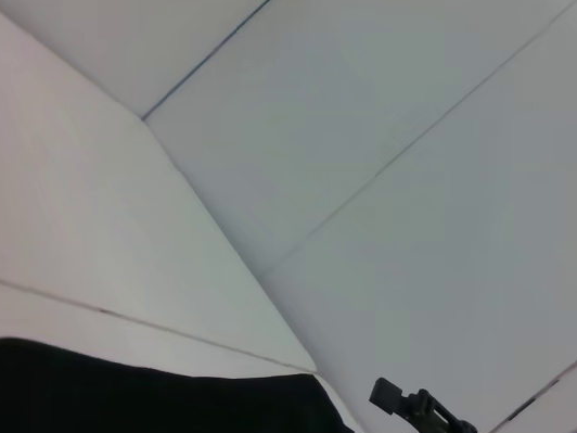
Is it more than 20 inches from the camera to the spot at pixel x=225, y=315? True or false?
True
Tell me how far into the scene the spot at pixel x=15, y=406 sits, measured from the camera.
13.7 inches
Camera-to-spot at pixel x=545, y=263 range?
33.2 inches
Which lies at a shorter distance from the camera: the spot at pixel x=397, y=141 or the spot at pixel x=220, y=35?
The spot at pixel x=397, y=141
how far the spot at pixel x=225, y=315 from the spot at pixel x=397, y=141
15.3 inches
What is the true 3D distance from the spot at pixel x=143, y=85 to the spot at pixel x=337, y=128?
13.1 inches
Where along the depth axis is the spot at pixel x=337, y=128, counting from the camera?
39.6 inches
